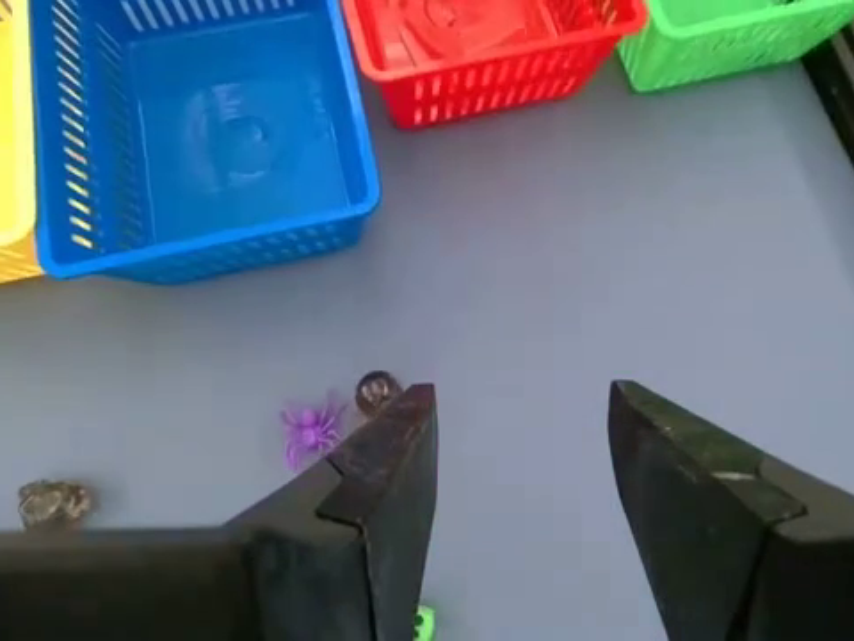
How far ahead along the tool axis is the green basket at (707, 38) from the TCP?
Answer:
16.1 centimeters
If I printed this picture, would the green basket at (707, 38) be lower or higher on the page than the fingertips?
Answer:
higher
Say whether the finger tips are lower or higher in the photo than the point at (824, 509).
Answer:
higher
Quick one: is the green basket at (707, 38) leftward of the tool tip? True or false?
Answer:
false
